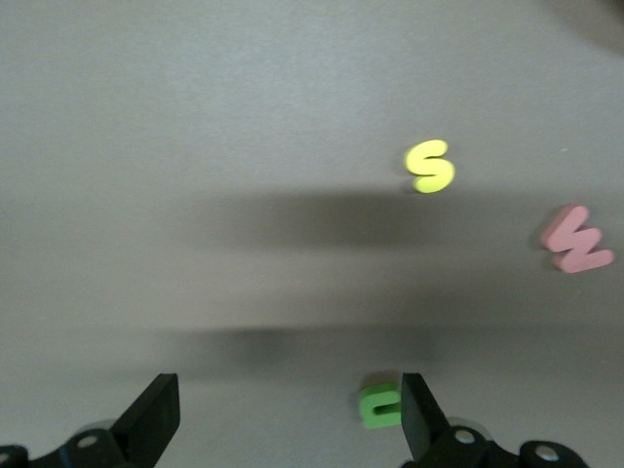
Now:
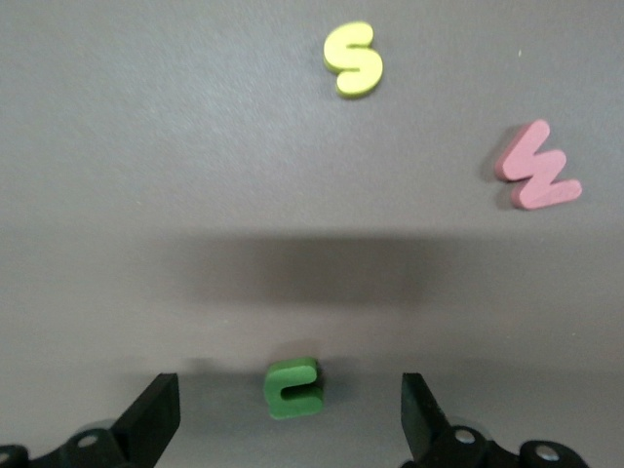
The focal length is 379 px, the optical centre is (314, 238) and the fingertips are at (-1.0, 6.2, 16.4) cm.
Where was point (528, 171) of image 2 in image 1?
[569, 245]
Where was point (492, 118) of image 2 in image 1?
[539, 202]
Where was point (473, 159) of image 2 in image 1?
[522, 233]
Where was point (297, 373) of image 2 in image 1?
[386, 396]
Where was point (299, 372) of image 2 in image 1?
[387, 396]
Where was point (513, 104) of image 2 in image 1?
[557, 191]
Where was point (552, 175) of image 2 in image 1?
[588, 247]
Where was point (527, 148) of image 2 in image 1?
[569, 227]
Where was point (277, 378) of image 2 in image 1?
[371, 400]
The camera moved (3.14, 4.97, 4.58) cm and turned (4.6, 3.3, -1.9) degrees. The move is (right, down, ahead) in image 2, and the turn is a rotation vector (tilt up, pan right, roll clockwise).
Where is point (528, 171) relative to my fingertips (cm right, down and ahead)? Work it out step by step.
In image 1: (569, 245)
Lens distortion: small
With the camera's turn undone = (569, 245) rotated by (-4.6, -3.3, 1.9) degrees = (539, 283)
Parallax in y = 283 − 171 = 112 px
Pixels from centre = 283 − 238 = 45 px
Depth = (focal length × move down − pixels from centre × move ahead) / parallax = (379 × 4.97 − 45 × 4.58) / 112 = (1883.63 − 206.1) / 112 = 1677.53 / 112 = 15.0 cm
Right of the camera = (x − centre x) × depth / focal length = (528 − 314) × 15.0 / 379 = 8.5 cm
Down from the camera = (y − centre y) × depth / focal length = (171 − 238) × 15.0 / 379 = -2.7 cm
From the fingertips = (right, down, depth) − fingertips = (8.5, -2.7, 15.0) − (-1.0, 6.2, 16.4) = (9.5, -8.9, -1.4) cm
Would the fingertips close on that exact spot? no
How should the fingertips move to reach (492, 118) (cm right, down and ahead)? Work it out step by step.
In image 1: (539, 202)
Lens distortion: small
With the camera's turn undone = (539, 202) rotated by (-4.6, -3.3, 1.9) degrees = (510, 240)
Parallax in y = 240 − 118 = 122 px
Pixels from centre = 240 − 238 = 2 px
Depth = (focal length × move down − pixels from centre × move ahead) / parallax = (379 × 4.97 − 2 × 4.58) / 122 = (1883.63 − 9.16) / 122 = 1874.47 / 122 = 15.4 cm
Right of the camera = (x − centre x) × depth / focal length = (492 − 314) × 15.4 / 379 = 7.2 cm
Down from the camera = (y − centre y) × depth / focal length = (118 − 238) × 15.4 / 379 = -4.9 cm
From the fingertips = (right, down, depth) − fingertips = (7.2, -4.9, 15.4) − (-1.0, 6.2, 16.4) = (8.2, -11.1, -1.0) cm
Would the fingertips close on that exact spot? no
